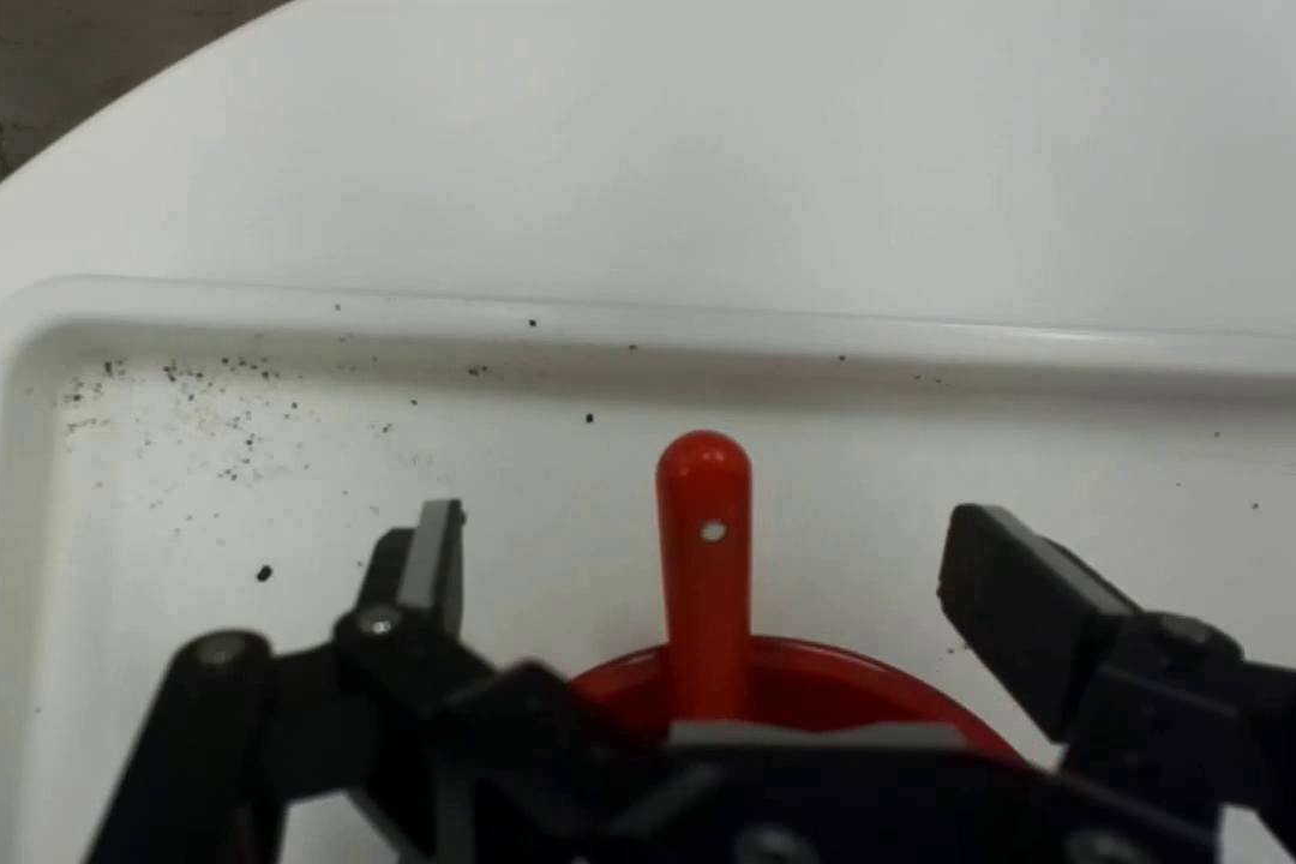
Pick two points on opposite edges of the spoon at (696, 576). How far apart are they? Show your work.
True size ≈ 1.7 cm
Opposite edges: (663, 576), (751, 576)
Size in pixels = 751 − 663 = 88 px
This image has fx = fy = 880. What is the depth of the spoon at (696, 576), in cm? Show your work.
Depth = focal length × true size ÷ size in pixels = 880 × 1.7 ÷ 88 = 17.0 cm
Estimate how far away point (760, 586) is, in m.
0.247
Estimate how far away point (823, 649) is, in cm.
19.4
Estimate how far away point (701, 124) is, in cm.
26.8
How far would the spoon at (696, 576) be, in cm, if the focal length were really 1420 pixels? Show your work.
Depth = focal length × true size ÷ size in pixels = 1420 × 1.7 ÷ 88 = 27.4 cm
